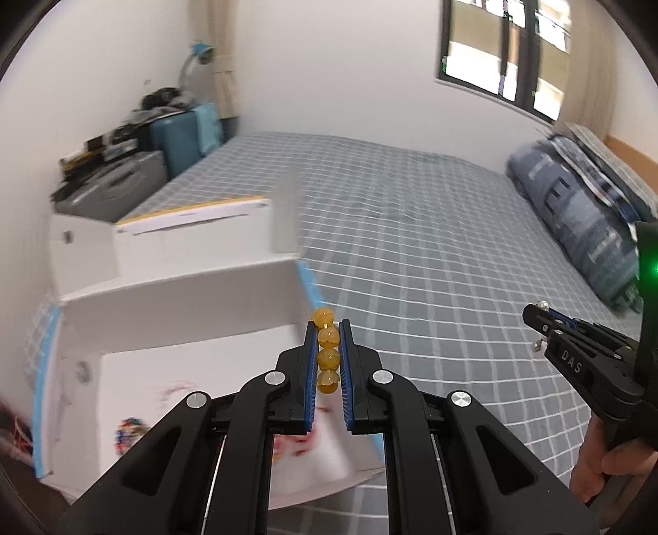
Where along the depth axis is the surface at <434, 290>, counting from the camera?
Around 44.0 cm.
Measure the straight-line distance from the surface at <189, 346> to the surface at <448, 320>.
My estimate is 40.1 cm.
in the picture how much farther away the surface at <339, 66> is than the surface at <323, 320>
76.0 cm.
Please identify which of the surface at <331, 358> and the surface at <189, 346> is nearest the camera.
Closer: the surface at <331, 358>
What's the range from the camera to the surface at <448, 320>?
38.0 cm.
